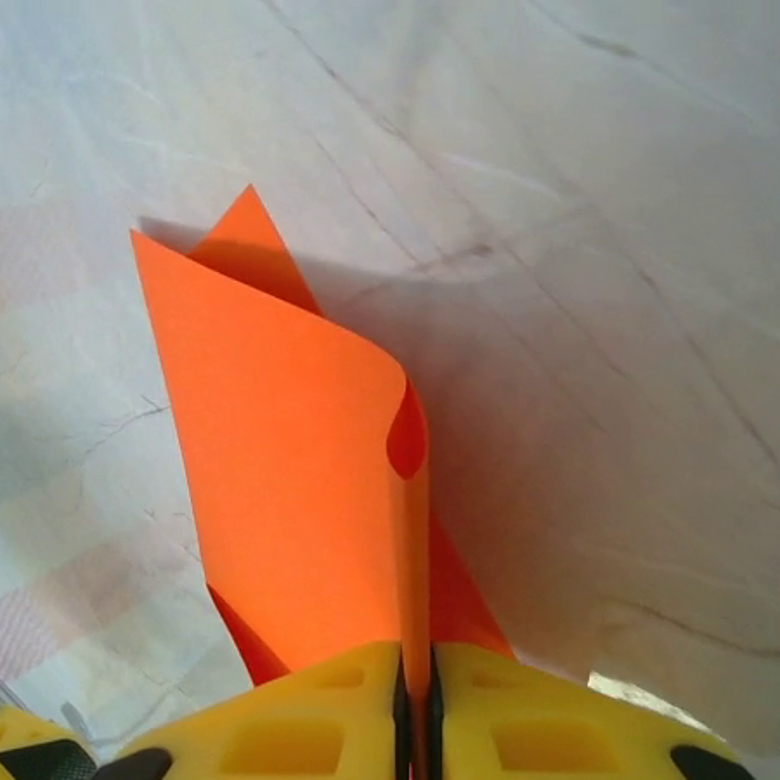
**fingertips to the paper seen at column 293, row 468 under 0.07 meters? (Y/N)**
Y

